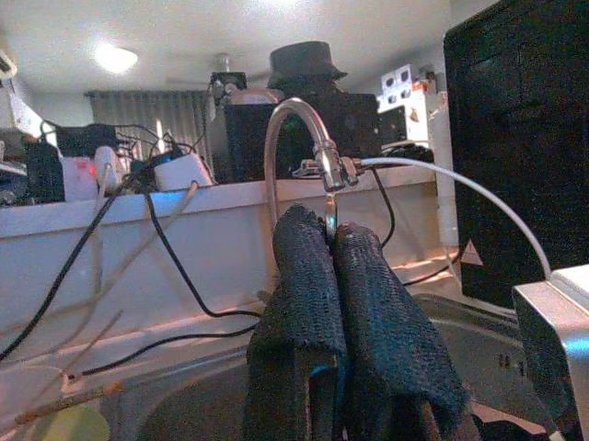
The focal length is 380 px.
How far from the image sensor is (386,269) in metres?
0.077

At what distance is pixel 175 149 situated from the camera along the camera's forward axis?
0.508 metres

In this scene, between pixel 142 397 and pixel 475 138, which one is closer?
pixel 142 397

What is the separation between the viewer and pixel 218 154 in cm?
70.8

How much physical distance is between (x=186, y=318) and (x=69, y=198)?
0.767ft

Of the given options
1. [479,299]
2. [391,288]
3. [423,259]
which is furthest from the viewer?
[423,259]

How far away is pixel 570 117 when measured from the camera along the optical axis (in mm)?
442

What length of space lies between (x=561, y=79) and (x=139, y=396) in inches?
24.89

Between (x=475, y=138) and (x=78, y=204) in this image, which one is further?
(x=475, y=138)

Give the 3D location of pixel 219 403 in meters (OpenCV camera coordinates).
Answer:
(-0.093, 0.215, 0.443)

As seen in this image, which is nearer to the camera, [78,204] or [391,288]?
[391,288]

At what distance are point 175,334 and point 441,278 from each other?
491 millimetres

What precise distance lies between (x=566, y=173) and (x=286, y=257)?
0.507 meters

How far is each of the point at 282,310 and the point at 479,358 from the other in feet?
1.732

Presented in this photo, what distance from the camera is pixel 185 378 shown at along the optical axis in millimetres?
460

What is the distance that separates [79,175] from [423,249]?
614 mm

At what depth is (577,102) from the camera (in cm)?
43.3

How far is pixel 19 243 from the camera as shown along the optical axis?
0.445 m

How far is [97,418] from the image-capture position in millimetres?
379

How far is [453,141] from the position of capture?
59.2 centimetres

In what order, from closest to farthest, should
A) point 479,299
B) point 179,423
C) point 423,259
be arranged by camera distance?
point 179,423 < point 479,299 < point 423,259

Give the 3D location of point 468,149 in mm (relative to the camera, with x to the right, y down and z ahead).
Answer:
(267, -117, 572)

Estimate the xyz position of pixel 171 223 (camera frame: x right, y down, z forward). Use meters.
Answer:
(-0.179, -0.001, 0.527)
